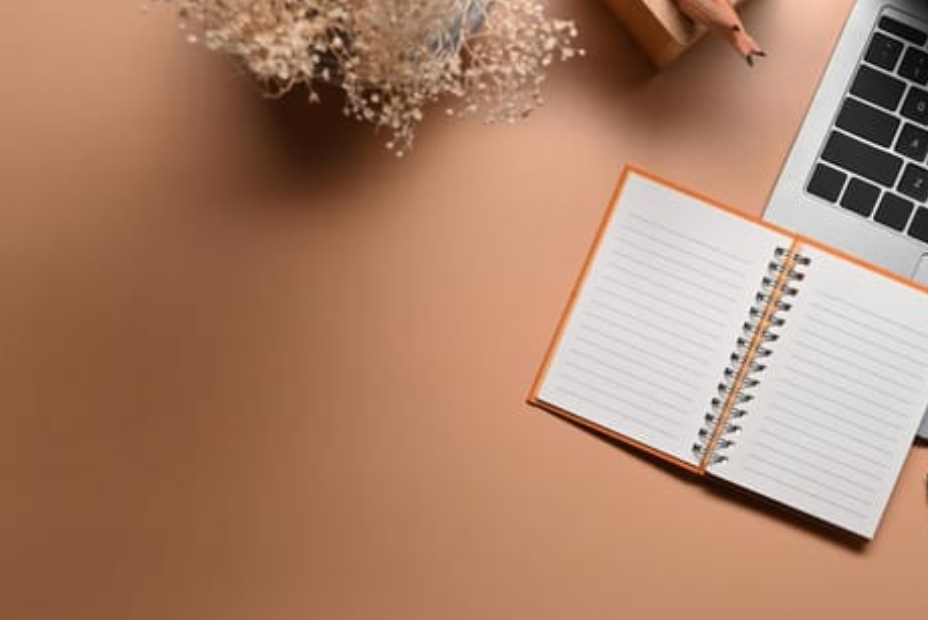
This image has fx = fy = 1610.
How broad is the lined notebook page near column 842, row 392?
9.2 cm, roughly.

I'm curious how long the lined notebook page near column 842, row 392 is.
I make the lined notebook page near column 842, row 392 about 13.4 cm.

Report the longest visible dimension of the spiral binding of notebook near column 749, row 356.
It comes to about 12.7 cm.

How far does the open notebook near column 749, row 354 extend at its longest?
19.9 cm, roughly.

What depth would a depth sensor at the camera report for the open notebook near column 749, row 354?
Roughly 87.7 cm.

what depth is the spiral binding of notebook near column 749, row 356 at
The depth is 87.7 cm.

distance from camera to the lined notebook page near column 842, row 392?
Depth: 88.1 cm.

